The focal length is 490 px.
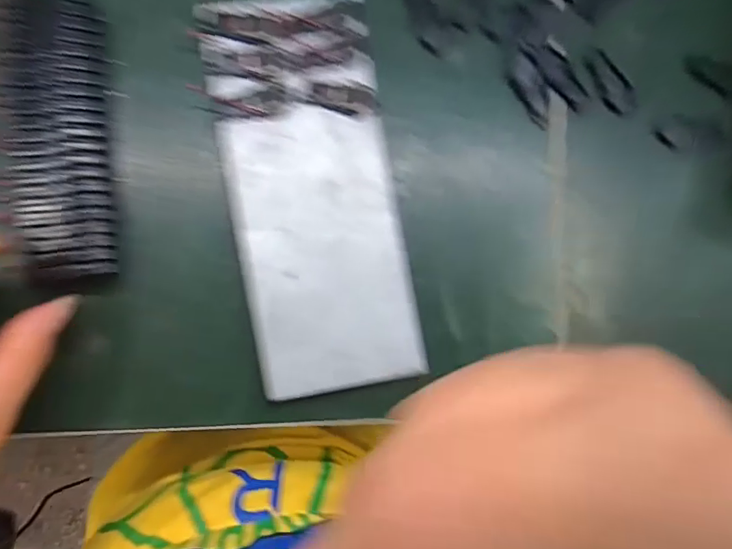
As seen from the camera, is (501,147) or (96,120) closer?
(96,120)

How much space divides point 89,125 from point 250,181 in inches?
3.09

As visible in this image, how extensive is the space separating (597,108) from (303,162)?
0.169 m

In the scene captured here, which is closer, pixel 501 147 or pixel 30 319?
pixel 30 319

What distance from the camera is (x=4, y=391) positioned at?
19.1 cm

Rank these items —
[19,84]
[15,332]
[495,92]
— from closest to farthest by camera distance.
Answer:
[15,332] < [19,84] < [495,92]

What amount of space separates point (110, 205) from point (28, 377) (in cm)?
8.5

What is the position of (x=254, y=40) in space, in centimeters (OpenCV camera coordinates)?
(-5.6, -11.5, 25.0)

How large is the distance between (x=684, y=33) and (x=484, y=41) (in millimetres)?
124

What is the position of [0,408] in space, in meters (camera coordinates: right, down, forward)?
(-0.151, 0.055, 0.190)

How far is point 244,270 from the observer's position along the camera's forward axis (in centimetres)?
24.1

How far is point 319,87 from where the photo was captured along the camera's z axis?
256mm

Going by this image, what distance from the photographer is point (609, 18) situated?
0.302 m

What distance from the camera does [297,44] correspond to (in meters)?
0.254

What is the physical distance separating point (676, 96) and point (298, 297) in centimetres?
24.3

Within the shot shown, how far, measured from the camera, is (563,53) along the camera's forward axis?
11.57 inches

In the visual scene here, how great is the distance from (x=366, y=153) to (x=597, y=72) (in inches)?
5.63

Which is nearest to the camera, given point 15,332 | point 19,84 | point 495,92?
point 15,332

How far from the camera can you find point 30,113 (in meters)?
0.222

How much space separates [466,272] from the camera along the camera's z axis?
10.75 inches

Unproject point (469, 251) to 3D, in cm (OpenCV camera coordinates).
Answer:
(5.5, -1.2, 27.4)

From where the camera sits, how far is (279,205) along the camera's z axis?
248 mm

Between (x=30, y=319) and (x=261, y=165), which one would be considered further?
(x=261, y=165)
